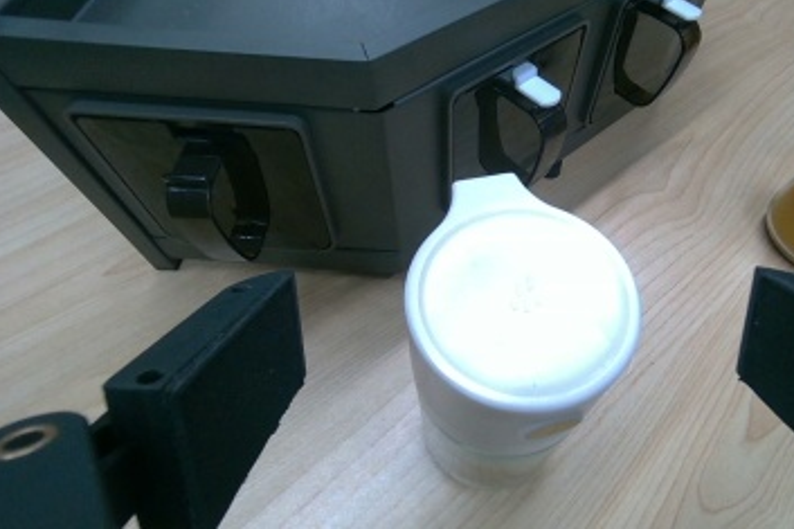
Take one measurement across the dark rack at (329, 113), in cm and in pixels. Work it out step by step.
Physical size ≈ 35.2 cm
Edge pixels: (23, 131), (601, 131)
Apparent size = 601 - 23 = 578 px
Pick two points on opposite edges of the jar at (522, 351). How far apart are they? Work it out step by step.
Physical size ≈ 7.3 cm
Edge pixels: (407, 276), (595, 399)
Apparent size = √((595 - 407)² + (399 - 276)²) = 225 px
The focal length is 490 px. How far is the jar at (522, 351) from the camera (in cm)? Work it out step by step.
Depth = focal length × physical size / apparent size = 490 × 7.3 / 225 = 15.9 cm
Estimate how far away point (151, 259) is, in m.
0.302
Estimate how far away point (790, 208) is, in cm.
32.3
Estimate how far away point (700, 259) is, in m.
0.357
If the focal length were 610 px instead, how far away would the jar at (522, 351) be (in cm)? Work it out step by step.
Depth = focal length × physical size / apparent size = 610 × 7.3 / 225 = 19.8 cm
